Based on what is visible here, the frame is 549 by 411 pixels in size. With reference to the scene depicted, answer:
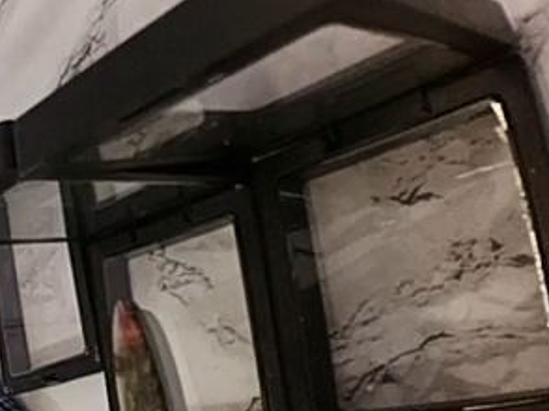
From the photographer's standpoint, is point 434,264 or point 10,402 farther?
point 10,402

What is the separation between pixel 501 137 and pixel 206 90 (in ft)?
0.228

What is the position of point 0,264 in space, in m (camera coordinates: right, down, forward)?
(-0.106, 0.024, 0.236)

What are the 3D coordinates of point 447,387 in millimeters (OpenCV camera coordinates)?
(37, 38, 130)

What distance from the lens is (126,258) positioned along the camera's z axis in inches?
7.64

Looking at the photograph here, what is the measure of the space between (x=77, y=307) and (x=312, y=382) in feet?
0.313

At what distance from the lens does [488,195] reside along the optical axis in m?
0.127

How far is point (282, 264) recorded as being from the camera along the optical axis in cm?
14.9

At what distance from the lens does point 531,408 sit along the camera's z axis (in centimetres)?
11.0

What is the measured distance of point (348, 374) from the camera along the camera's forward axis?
0.479 ft

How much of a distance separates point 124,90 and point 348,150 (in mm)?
66

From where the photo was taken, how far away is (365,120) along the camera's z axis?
13.4cm

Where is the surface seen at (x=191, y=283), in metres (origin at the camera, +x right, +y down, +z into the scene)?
(-0.023, 0.022, 0.179)

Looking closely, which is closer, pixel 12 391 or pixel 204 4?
pixel 204 4

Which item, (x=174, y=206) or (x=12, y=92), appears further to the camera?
(x=12, y=92)

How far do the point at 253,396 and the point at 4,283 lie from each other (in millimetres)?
124

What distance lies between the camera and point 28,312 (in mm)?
224

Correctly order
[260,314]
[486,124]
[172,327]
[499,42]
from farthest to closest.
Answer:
1. [172,327]
2. [260,314]
3. [486,124]
4. [499,42]

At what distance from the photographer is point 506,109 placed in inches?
4.55

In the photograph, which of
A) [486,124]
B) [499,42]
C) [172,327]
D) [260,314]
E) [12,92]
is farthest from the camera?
[12,92]

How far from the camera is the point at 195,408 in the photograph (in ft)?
0.570

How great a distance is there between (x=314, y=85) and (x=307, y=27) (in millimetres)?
47
